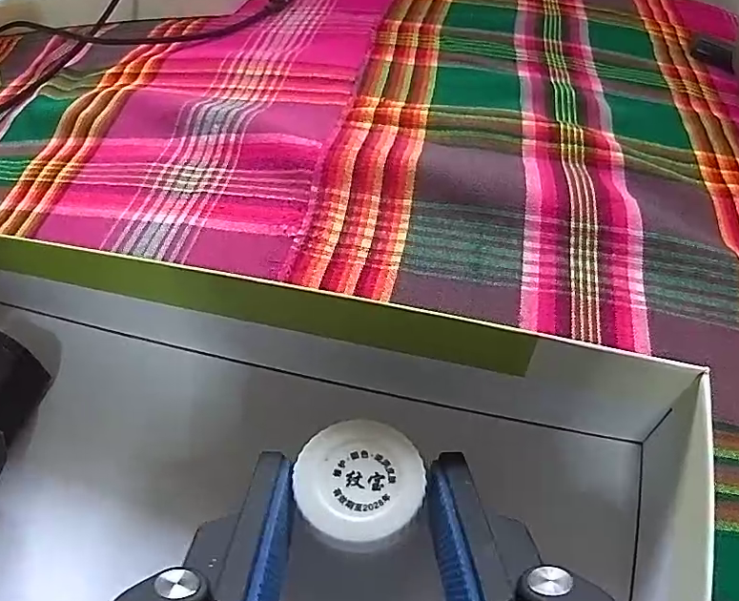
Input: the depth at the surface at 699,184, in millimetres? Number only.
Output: 196
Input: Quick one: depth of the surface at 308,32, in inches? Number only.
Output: 10.6
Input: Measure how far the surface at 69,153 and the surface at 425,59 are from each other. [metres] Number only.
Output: 0.160
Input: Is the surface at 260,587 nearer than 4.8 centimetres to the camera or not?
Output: no
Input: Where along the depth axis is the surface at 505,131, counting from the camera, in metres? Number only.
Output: 0.212
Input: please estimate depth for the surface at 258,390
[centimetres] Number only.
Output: 14.5
